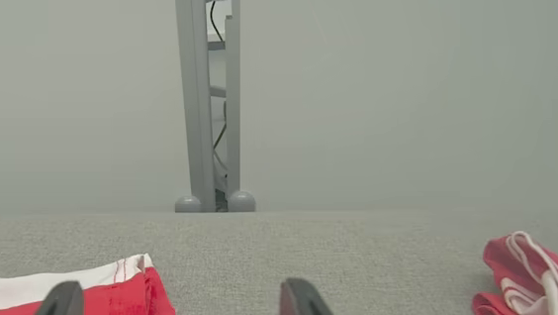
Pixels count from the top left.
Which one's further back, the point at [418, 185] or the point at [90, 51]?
point at [418, 185]
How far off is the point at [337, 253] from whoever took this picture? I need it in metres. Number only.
0.321
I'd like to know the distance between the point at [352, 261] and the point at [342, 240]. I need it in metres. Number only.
0.031
